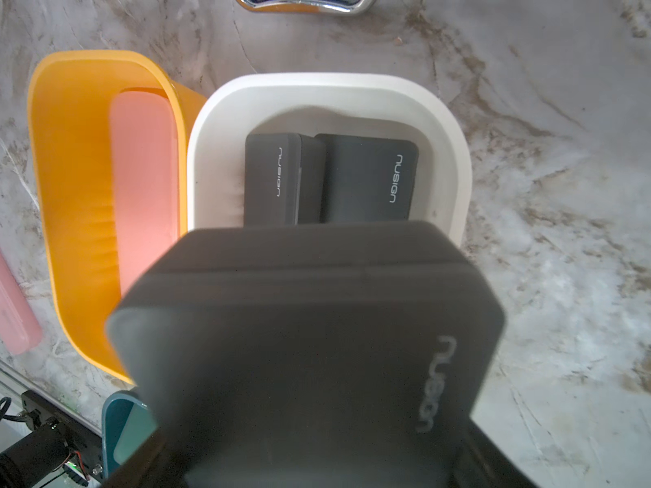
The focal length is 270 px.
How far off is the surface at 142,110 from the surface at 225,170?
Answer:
My estimate is 0.106 metres.
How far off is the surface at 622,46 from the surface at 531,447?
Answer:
My estimate is 0.241 metres.
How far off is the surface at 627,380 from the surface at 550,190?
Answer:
My estimate is 0.122 metres.
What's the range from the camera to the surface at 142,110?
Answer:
It's roughly 0.227 metres from the lens.
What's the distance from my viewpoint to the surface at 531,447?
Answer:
The depth is 0.203 metres.
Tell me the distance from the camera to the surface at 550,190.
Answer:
Around 0.169 metres.
